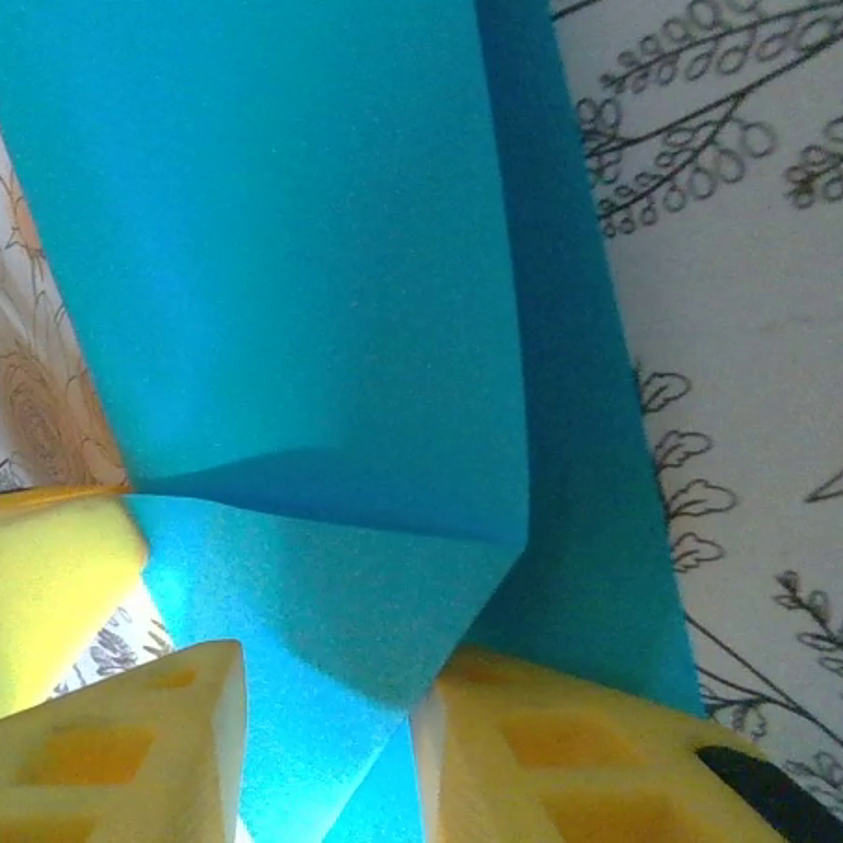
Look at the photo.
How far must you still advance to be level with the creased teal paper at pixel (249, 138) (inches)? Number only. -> 0.8
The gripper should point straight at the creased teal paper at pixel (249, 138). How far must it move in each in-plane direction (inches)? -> 0.4 to the left and 2.5 up
